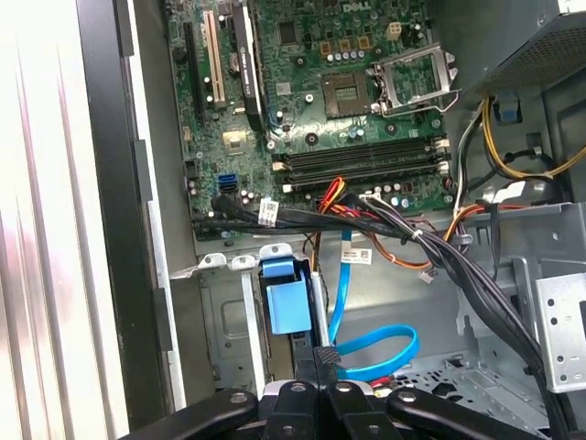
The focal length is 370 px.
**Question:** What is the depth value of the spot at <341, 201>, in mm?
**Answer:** Roughly 301 millimeters from the viewpoint.

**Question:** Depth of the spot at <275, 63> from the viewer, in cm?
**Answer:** 34.4 centimeters.

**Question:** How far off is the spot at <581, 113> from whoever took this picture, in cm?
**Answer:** The camera is 31.9 centimeters from the spot at <581, 113>.

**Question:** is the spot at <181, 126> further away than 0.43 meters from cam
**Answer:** Nope

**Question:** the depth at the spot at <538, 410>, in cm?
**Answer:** Somewhere near 24.9 centimeters.

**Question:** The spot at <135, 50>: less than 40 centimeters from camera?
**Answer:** Yep

